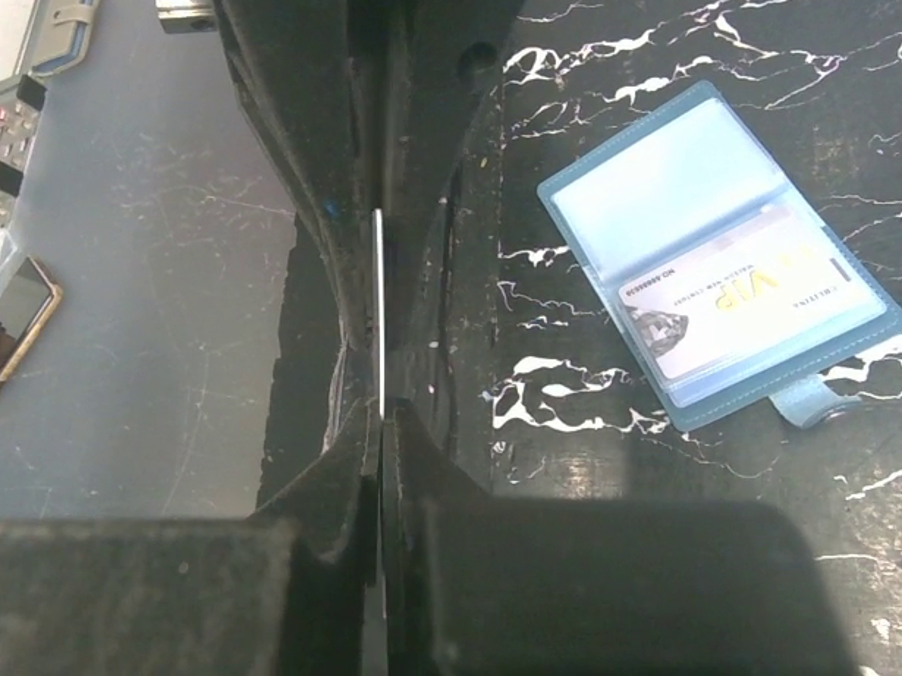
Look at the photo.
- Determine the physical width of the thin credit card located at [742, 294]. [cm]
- Maybe 6.1 cm.
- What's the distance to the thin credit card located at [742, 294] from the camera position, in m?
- The depth is 0.295 m.
